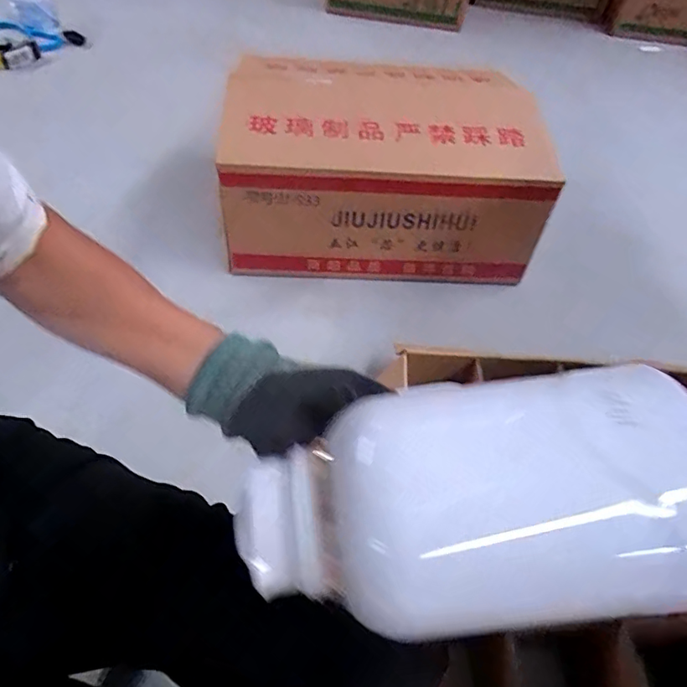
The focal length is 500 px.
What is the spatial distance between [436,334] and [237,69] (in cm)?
79.9

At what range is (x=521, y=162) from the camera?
3.297ft

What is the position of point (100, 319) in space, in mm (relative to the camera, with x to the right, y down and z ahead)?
(-166, -16, 340)

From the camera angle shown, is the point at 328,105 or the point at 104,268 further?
the point at 328,105

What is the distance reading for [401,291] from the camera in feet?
3.814

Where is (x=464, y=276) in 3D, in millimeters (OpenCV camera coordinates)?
(278, -153, 1147)

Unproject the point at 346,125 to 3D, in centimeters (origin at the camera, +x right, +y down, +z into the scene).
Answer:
(0.6, -43.4, 99.3)

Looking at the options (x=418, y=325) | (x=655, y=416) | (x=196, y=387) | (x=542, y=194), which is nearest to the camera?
(x=655, y=416)

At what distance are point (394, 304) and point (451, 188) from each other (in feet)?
0.949

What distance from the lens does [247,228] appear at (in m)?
1.057

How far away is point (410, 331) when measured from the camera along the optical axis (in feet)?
3.827

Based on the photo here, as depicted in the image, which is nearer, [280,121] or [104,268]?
[104,268]

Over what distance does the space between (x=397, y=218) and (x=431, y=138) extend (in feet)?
0.571

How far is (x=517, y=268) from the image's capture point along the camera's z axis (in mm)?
1155

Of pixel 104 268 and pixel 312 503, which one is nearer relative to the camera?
pixel 312 503

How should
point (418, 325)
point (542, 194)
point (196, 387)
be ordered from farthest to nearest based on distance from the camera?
1. point (418, 325)
2. point (542, 194)
3. point (196, 387)

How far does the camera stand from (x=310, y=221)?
1045 mm

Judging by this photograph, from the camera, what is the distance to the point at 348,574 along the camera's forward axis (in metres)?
0.236

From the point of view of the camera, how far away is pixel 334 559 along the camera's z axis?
23.7 cm

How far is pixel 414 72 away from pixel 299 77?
1.021 feet

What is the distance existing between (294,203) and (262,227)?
99 mm

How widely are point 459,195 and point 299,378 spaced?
0.800 meters

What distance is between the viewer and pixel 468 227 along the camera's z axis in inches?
41.09
